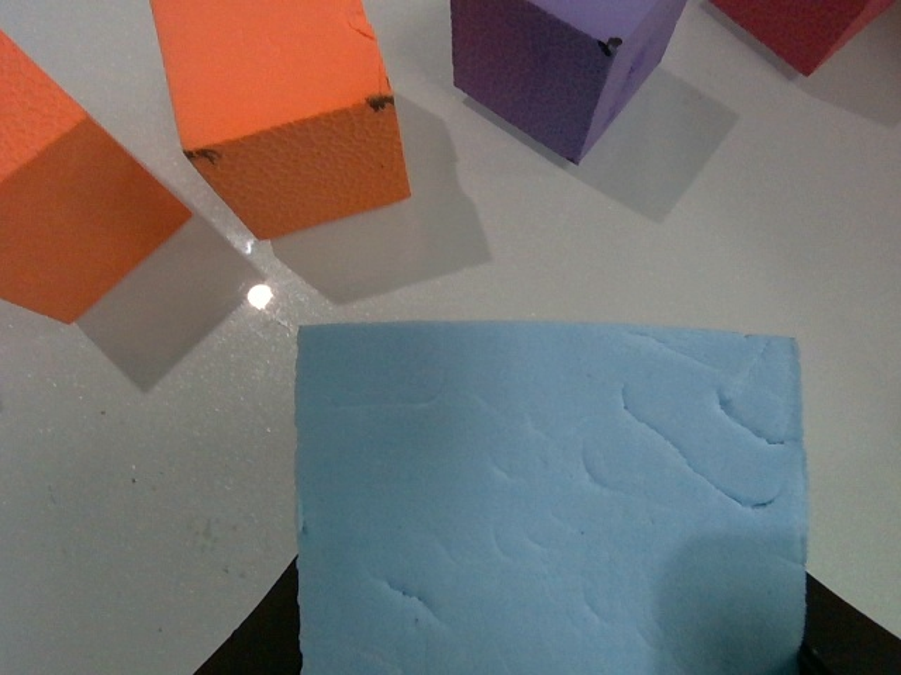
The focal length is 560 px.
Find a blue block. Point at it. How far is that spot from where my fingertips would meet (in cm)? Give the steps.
Where the fingertips would meet: at (499, 463), depth ~ 10.2 cm
Blue block: at (537, 498), depth ~ 6.2 cm
Ahead = object depth - fingertip depth = 6.2 - 10.2 = -4.0 cm
Right of the fingertips ~ 0.1 cm
Down from the fingertips ~ -0.4 cm
Distance = sqrt(ahead**2 + right**2 + down**2) = sqrt((-4.0)**2 + 0.1**2 + (-0.4)**2) = 4.0 cm
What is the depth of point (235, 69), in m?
0.154
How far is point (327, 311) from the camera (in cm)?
20.4
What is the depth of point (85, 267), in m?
0.188
